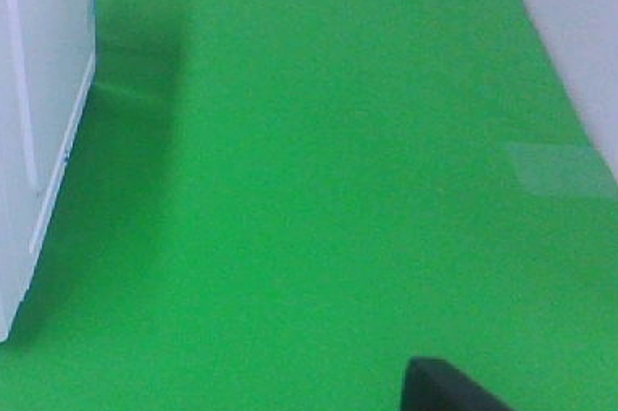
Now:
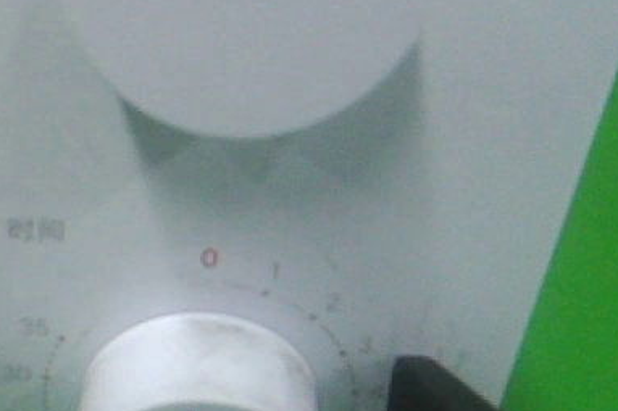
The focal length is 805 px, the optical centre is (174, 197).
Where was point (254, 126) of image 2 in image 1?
out of view
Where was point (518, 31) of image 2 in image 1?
out of view
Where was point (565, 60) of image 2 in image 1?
out of view
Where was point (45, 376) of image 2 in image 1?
out of view
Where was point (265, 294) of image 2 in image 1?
out of view
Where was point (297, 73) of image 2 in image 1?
out of view
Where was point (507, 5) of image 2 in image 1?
out of view
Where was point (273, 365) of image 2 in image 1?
out of view
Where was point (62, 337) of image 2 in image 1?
out of view
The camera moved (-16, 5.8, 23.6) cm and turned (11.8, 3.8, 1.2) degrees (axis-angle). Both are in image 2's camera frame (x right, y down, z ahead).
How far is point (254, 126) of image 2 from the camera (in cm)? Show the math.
Match in image 1: out of view, so can't triangulate
Depth by eye ≈ 8.2 cm
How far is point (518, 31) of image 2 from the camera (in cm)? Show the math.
Match in image 1: out of view, so can't triangulate
Depth by eye ≈ 9.4 cm
